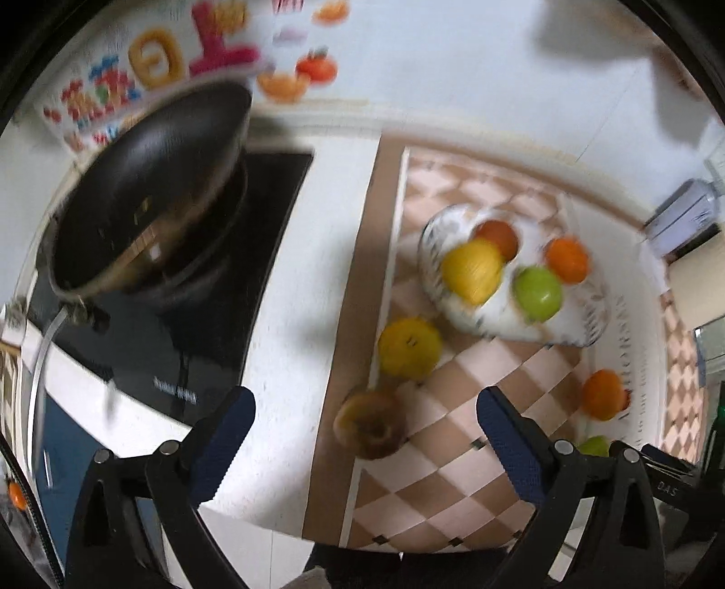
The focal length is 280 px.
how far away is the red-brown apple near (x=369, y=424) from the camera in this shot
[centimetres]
20.7 centimetres, roughly.

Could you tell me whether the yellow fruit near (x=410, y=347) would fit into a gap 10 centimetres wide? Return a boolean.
True

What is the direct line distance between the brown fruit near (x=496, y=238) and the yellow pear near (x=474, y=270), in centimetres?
I'd say 5.9 centimetres.

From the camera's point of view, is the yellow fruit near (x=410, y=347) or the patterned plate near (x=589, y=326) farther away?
The patterned plate is deeper.

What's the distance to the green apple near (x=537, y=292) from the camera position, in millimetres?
252 millimetres from the camera.

